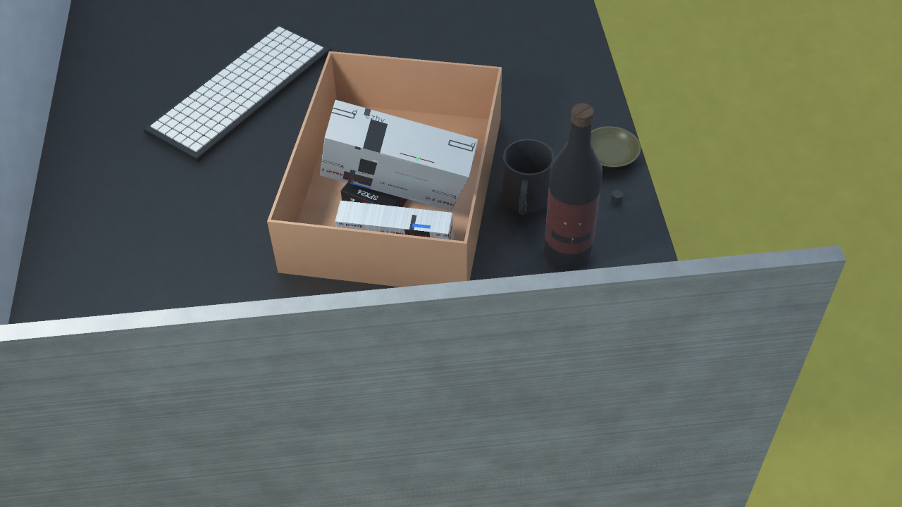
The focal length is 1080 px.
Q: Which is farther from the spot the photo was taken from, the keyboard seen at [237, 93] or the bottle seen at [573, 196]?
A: the keyboard
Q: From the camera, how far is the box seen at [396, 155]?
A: 1.54 m
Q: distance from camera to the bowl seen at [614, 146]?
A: 1.86 m
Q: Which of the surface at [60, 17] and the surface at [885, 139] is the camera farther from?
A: the surface at [885, 139]
